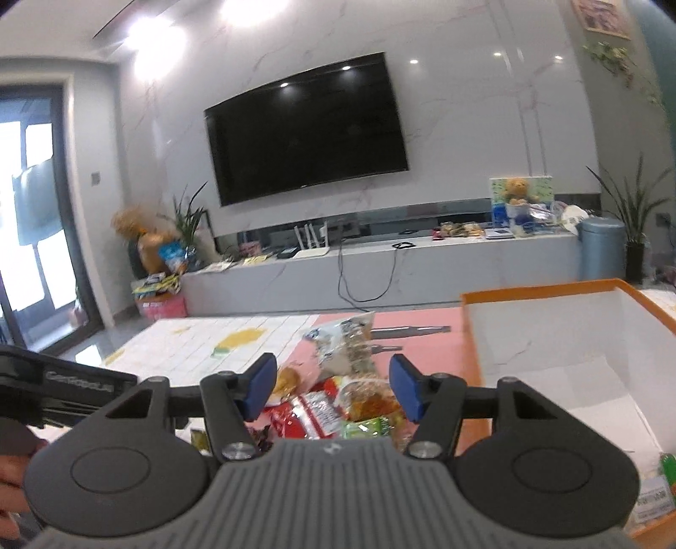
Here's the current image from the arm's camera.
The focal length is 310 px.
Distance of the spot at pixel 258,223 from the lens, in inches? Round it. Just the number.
79
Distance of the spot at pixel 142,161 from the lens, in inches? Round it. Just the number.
84
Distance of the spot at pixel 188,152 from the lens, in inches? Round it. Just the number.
77
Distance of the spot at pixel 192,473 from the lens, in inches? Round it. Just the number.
2
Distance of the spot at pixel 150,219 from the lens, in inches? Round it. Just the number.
89
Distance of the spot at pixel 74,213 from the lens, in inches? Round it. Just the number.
75
